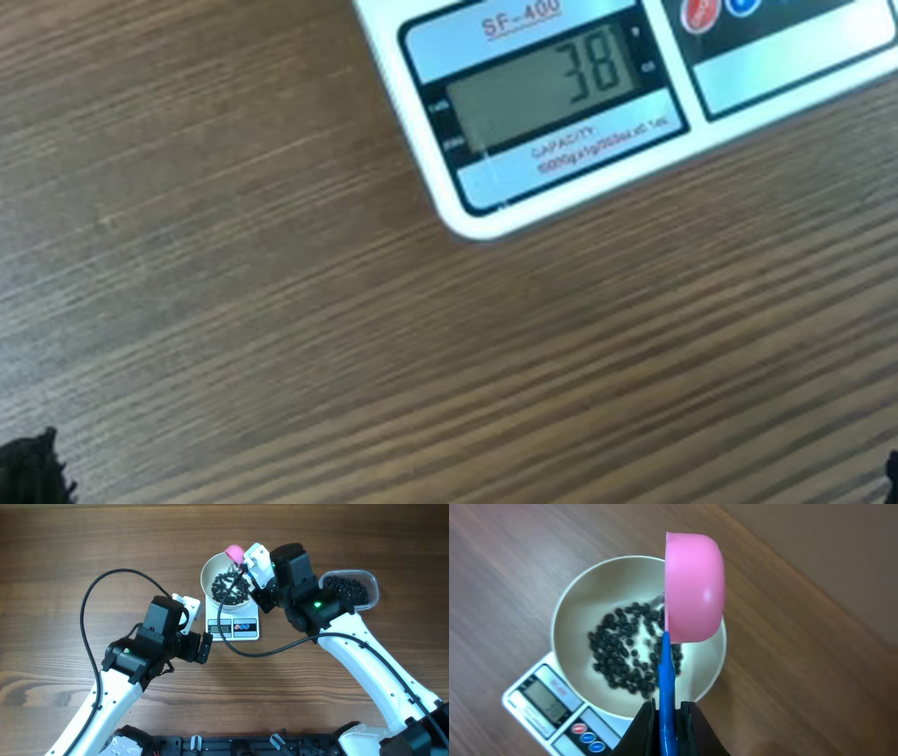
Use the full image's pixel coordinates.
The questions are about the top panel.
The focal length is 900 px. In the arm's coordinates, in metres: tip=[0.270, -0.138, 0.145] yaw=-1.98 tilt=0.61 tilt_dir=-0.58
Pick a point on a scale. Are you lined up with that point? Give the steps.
Scale: pixel (792, 40)
Spot straight below the gripper: (433, 378)
Gap right in the image ≈ 0.100 m
Gap up in the image ≈ 0.097 m
Image right, in the arm's axes = (cos(yaw), sin(yaw)) = (cos(-1.98), sin(-1.98)) = (-0.398, -0.917)
Image up, in the arm's axes = (-sin(yaw), cos(yaw)) = (0.917, -0.398)
Move = gap right · image right + gap up · image up = 0.100 · (-0.398, -0.917) + 0.097 · (0.917, -0.398) = (0.049, -0.130) m
Target = tip + move = (0.270, -0.138) + (0.049, -0.130) = (0.319, -0.268) m
Distance to move = √(0.049² + (-0.130)²) = 0.139 m
Lined up (within 0.02 m)? 0.139 ≥ 0.02, so no
